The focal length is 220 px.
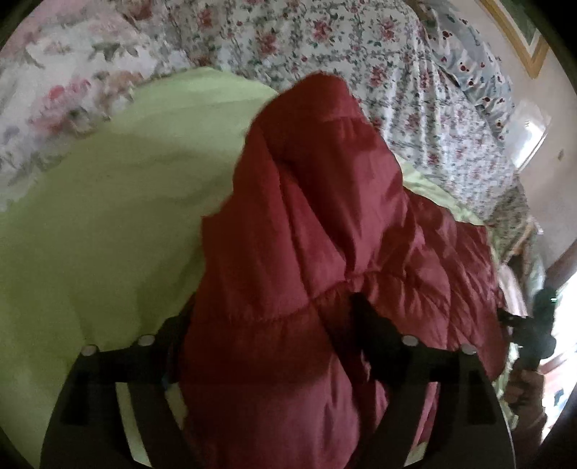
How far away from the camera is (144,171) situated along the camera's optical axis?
8.25 inches

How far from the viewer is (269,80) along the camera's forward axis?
0.371m

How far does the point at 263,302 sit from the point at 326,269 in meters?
0.034

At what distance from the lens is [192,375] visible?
0.071 metres

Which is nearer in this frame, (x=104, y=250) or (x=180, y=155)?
(x=104, y=250)

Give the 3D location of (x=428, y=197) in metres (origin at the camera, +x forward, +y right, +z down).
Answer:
(0.485, 0.399, -0.102)

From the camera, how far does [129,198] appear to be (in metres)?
0.187

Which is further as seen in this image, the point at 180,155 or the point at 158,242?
the point at 180,155

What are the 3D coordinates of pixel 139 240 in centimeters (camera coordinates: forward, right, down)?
(17.2, -12.4, 0.4)

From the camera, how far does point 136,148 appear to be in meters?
0.218

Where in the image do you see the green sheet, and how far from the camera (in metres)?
(108, 217), 0.167 metres

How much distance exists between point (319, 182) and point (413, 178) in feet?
1.697

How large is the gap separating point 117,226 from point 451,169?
2.546 feet

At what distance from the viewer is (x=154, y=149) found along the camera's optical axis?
22.9cm

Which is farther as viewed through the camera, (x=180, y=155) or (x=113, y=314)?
(x=180, y=155)

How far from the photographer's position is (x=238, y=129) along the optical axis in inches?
11.75

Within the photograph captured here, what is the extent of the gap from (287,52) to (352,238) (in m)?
0.409

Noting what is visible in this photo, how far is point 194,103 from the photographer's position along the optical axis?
11.34 inches
